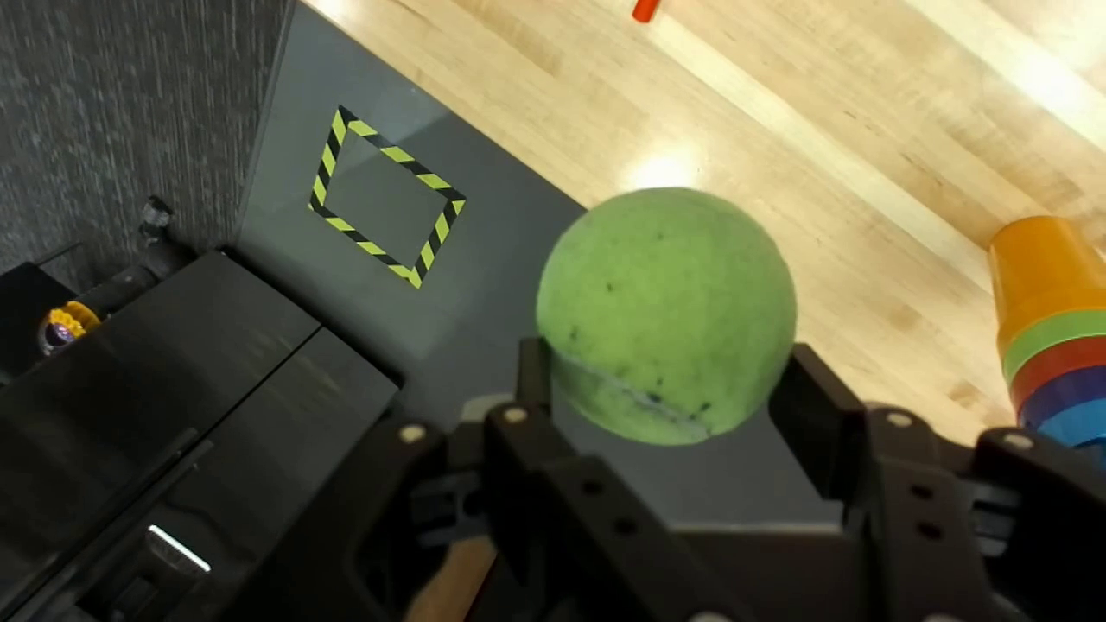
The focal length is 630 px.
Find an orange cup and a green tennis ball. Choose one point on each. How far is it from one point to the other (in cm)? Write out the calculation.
Orange cup: at (1046, 262), depth ≈ 46.0 cm
Green tennis ball: at (666, 292), depth ≈ 14.0 cm
Difference in the image plane ≈ 33.4 cm
Depth difference = 46.0 - 14.0 = 32.0 cm
Distance = √(difference in the image plane² + depth difference²) = √(33.4² + 32.0²) = 46.3 cm
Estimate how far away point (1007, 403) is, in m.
0.619
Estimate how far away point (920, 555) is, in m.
0.080
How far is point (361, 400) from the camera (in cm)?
236.3
